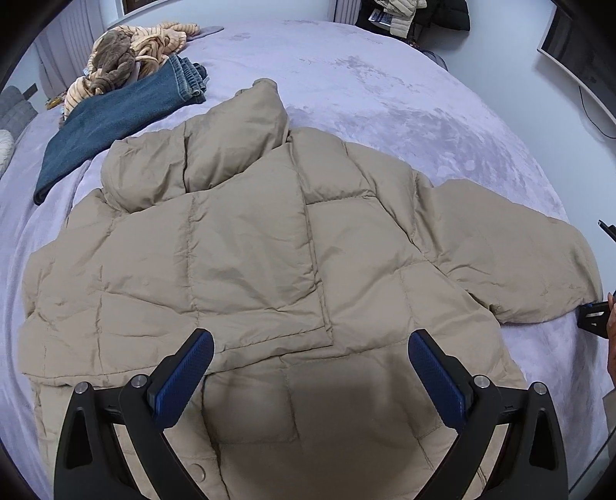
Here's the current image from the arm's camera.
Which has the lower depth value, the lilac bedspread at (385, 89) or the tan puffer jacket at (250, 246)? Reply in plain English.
The tan puffer jacket is closer to the camera.

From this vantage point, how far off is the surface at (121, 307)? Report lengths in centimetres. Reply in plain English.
It's roughly 14.7 cm from the lens.

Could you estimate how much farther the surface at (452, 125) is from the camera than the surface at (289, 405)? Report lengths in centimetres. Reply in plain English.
I'd say 17.2 cm.

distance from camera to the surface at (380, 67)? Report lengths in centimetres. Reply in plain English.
42.6 cm, roughly.

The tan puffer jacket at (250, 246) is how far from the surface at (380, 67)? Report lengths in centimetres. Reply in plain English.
Just about 58.7 cm.

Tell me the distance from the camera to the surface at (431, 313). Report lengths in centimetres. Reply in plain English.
Somewhere near 16.2 cm.

